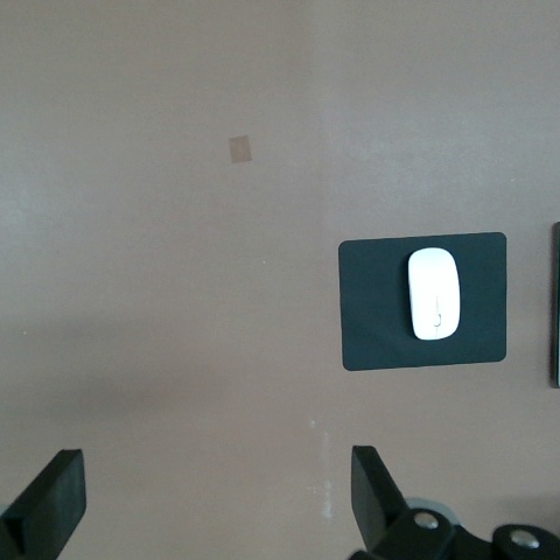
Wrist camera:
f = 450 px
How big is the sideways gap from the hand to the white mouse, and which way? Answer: Right by 229 millimetres.
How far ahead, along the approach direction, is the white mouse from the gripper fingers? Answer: About 376 millimetres.
